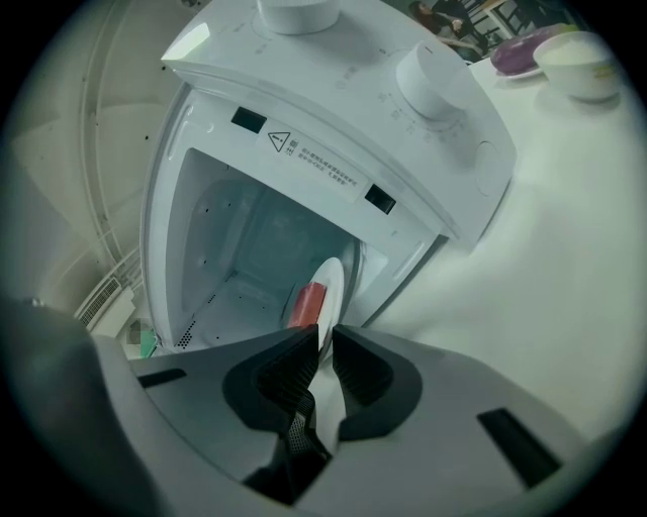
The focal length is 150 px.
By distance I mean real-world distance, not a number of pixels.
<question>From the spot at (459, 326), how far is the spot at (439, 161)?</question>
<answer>11.1 cm</answer>
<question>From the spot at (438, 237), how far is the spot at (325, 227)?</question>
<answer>25.4 cm</answer>
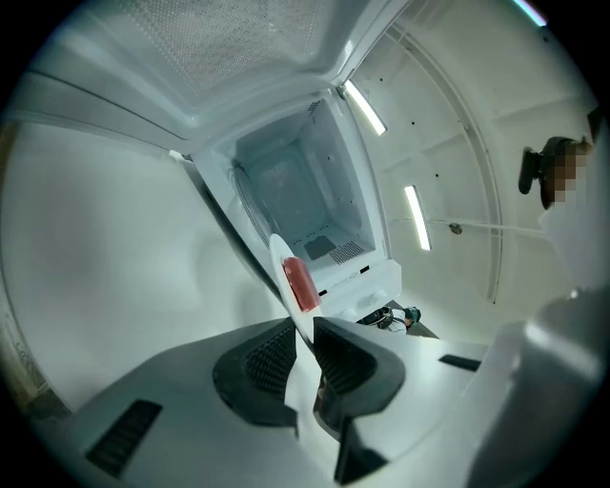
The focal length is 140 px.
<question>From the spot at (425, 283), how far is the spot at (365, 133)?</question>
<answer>398.6 cm</answer>
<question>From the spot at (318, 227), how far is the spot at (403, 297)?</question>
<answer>342.3 cm</answer>
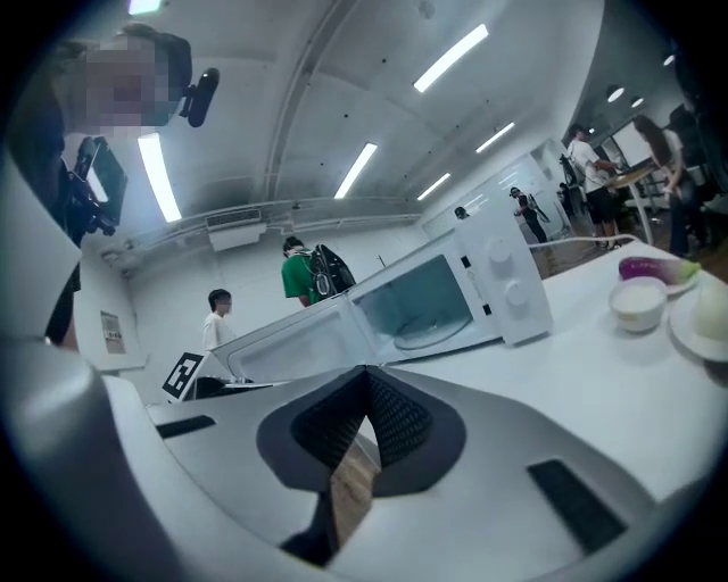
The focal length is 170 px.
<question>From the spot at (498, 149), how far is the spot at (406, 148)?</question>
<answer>296.5 cm</answer>
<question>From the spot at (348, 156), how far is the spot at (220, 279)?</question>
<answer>340.8 cm</answer>
